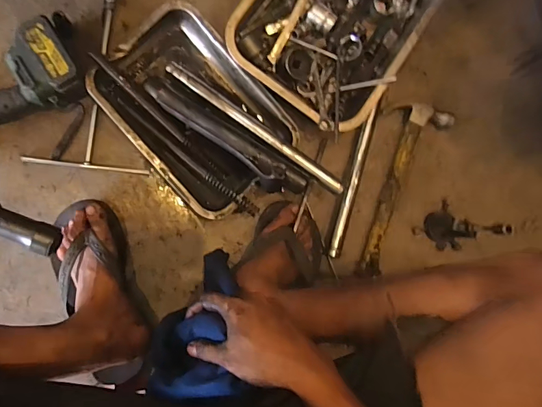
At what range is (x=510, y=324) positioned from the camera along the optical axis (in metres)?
0.409

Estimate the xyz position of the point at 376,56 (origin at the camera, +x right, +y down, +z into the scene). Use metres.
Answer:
(0.182, -0.261, 0.745)

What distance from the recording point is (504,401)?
0.398 m

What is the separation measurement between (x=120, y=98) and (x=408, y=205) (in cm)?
53.1

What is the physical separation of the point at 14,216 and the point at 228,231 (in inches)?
12.76

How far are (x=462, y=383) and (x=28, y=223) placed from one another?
1.783ft

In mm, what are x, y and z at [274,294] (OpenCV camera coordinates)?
(1, 125, 587)

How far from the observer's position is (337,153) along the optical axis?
2.450ft

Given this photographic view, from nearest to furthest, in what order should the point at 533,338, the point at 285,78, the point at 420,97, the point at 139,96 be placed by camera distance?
1. the point at 533,338
2. the point at 139,96
3. the point at 285,78
4. the point at 420,97

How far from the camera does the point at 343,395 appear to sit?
1.237 ft

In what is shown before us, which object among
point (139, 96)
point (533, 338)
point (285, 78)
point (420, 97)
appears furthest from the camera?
point (420, 97)

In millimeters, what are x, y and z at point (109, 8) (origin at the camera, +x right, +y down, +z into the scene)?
(-272, -327, 647)

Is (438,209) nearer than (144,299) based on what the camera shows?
No

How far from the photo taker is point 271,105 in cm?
68.2

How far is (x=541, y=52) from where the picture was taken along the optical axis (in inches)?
34.50

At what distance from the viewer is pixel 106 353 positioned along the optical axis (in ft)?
1.787

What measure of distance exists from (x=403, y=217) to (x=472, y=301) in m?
0.331

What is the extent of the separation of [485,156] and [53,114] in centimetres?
77.5

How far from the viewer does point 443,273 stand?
19.03 inches

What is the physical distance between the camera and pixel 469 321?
43.5 centimetres

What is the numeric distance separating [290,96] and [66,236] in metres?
0.410

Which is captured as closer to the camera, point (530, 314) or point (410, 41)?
point (530, 314)
